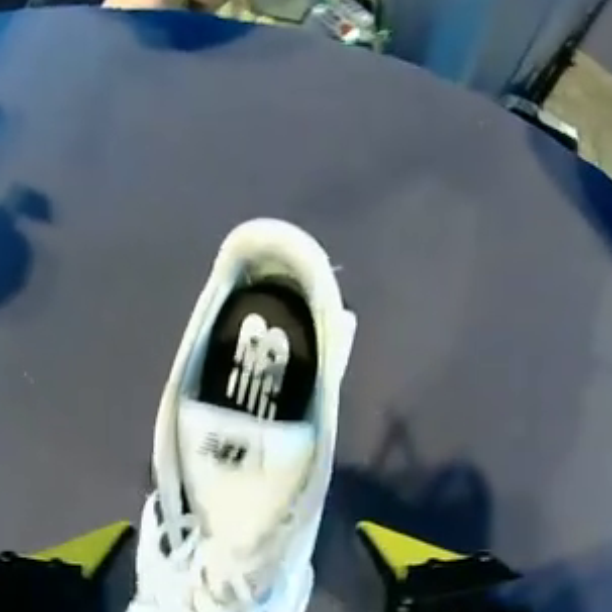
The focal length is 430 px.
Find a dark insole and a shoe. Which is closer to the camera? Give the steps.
Dark insole: at (259, 350), depth ≈ 23.7 cm
Shoe: at (241, 477), depth ≈ 17.0 cm
Compare the depths: 17.0 < 23.7
Closer to the camera: shoe
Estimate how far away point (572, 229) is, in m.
0.272
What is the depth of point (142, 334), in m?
0.290
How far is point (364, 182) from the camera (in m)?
0.293
